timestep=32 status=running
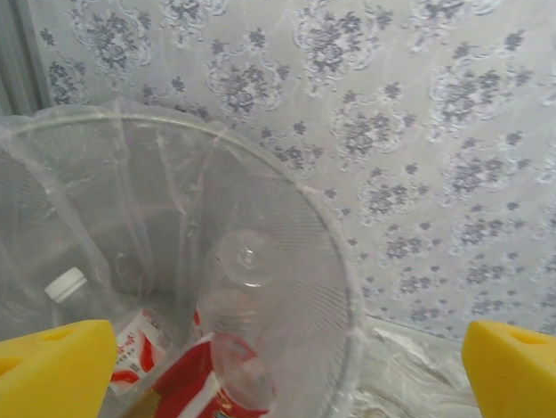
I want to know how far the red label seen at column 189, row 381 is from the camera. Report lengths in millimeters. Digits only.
250
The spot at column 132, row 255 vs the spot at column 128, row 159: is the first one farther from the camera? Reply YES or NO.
YES
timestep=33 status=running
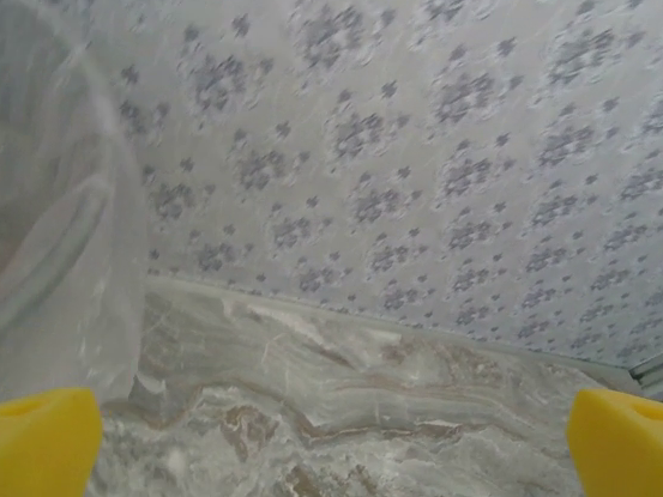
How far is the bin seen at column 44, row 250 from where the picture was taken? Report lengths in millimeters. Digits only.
146
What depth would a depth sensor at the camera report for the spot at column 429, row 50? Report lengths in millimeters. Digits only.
329
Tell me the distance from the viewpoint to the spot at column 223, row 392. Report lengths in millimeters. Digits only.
440
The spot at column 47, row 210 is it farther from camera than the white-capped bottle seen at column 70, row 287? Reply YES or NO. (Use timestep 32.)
NO
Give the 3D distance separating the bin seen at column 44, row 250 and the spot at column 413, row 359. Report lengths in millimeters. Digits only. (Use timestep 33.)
489
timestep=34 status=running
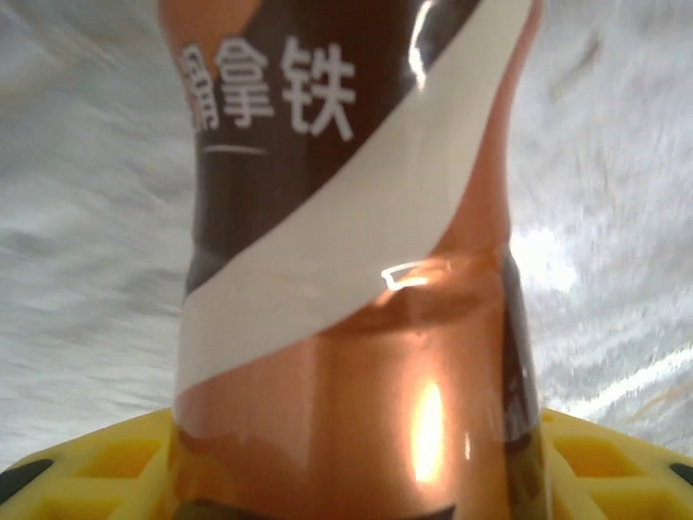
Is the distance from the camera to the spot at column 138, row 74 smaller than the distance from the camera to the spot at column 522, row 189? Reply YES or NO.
YES
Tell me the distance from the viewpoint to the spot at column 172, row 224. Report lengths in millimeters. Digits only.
121
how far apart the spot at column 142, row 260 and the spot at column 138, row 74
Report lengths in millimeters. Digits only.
51
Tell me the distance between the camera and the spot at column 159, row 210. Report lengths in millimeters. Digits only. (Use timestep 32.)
323
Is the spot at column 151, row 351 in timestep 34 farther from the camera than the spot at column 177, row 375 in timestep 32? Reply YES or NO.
NO
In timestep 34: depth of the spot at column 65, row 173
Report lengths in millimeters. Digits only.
114
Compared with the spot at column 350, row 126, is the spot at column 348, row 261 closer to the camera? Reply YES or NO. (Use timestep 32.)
YES
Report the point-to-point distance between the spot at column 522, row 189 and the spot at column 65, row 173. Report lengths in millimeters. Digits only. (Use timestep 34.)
133
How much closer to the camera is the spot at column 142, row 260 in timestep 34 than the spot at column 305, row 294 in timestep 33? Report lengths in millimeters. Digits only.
430
